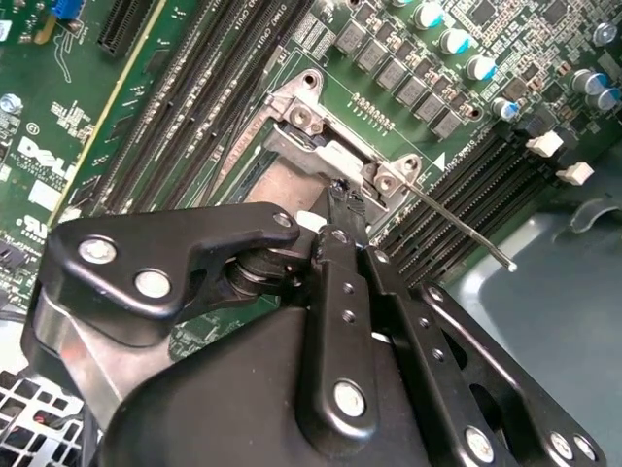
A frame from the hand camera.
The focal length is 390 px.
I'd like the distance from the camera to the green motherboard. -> 5.0 inches
